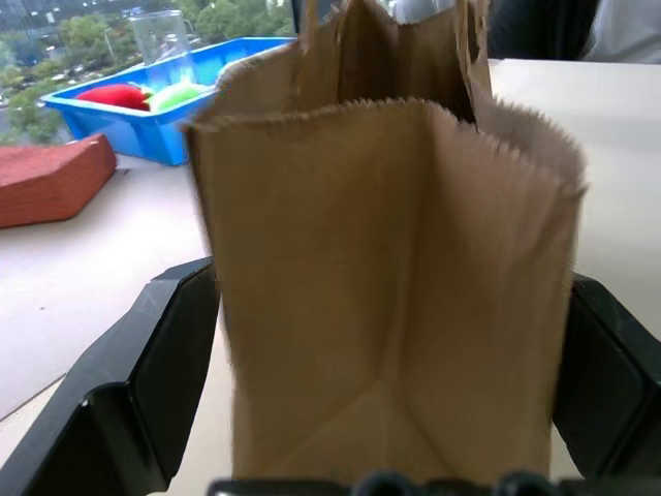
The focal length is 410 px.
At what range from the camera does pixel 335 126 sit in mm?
69

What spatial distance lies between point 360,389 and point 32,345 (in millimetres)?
218

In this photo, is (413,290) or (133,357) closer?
(133,357)

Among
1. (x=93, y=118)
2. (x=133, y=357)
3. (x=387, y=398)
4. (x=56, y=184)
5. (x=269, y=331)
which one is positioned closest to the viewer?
(x=133, y=357)

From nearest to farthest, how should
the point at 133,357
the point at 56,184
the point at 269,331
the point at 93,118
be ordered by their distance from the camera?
the point at 133,357 → the point at 269,331 → the point at 56,184 → the point at 93,118

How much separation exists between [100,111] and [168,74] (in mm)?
123

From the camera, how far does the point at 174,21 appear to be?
19.65 inches

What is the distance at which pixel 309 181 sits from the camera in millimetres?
74

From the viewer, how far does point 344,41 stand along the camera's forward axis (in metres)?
0.110

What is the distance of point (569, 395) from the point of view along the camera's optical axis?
7.4cm

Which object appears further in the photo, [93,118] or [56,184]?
[93,118]

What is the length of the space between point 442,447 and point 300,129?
0.083 meters

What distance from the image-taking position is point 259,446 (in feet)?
0.340

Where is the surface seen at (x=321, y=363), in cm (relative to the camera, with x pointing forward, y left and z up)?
(10.1, 0.2, -2.8)

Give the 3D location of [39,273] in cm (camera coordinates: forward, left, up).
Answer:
(29.6, 20.9, -1.7)

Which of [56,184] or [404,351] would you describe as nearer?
[404,351]

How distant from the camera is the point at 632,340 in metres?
0.064

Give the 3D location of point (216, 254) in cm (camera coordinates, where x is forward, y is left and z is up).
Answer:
(7.5, 2.1, -0.1)

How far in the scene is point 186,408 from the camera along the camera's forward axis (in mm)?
76

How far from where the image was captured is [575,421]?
0.239 ft

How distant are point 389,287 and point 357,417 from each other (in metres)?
0.040

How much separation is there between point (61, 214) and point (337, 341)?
0.350 meters
